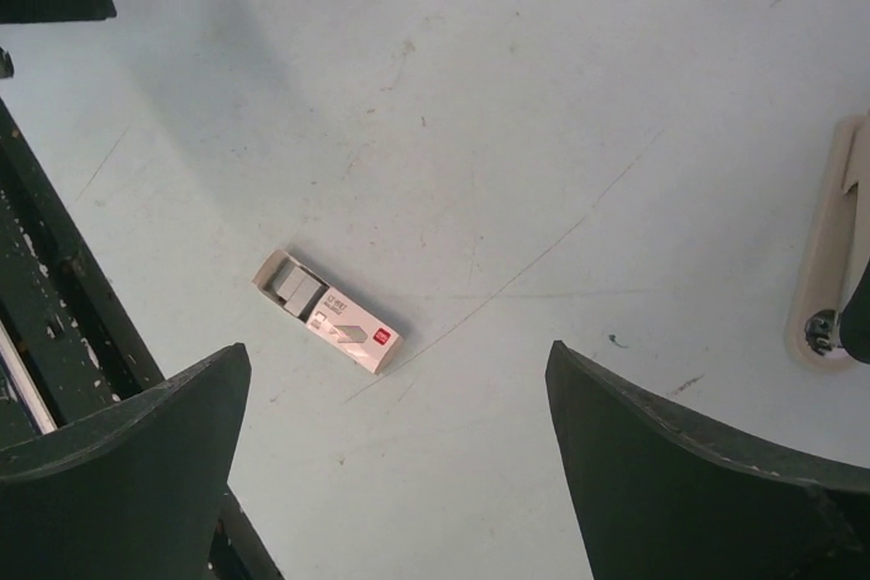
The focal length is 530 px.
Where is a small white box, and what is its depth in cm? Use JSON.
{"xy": [300, 293], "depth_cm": 33.9}
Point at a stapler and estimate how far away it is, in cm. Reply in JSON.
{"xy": [853, 323], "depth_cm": 26.2}
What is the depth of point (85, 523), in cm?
7.1
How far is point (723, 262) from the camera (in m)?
0.317
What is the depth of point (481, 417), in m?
0.324
